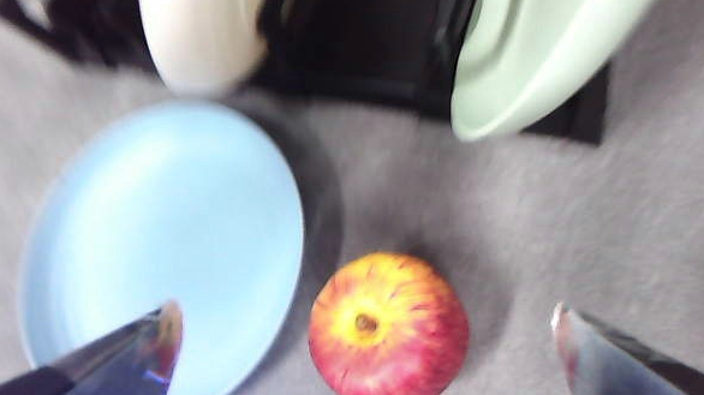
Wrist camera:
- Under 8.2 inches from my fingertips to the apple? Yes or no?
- Yes.
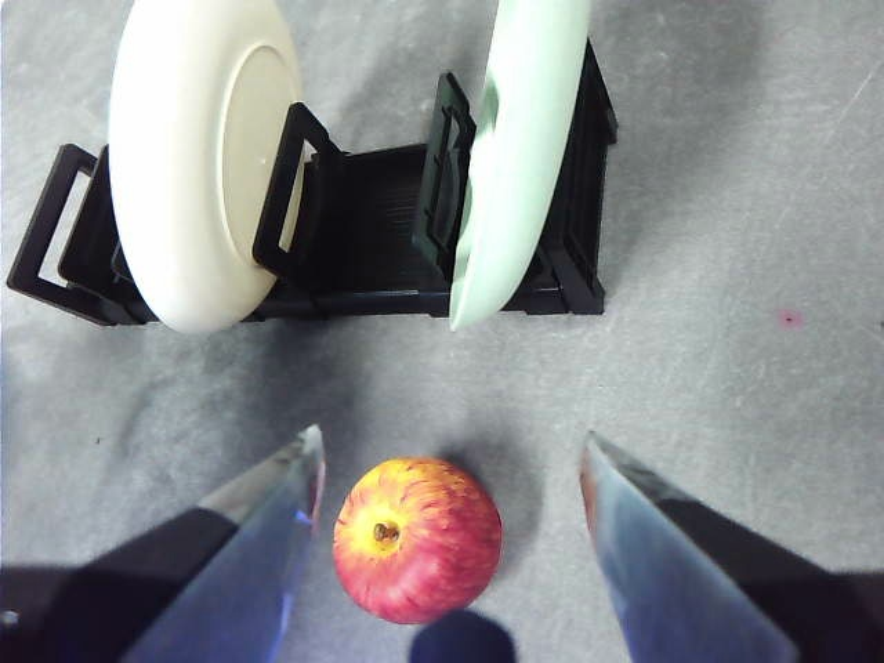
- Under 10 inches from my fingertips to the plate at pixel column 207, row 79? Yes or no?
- Yes.
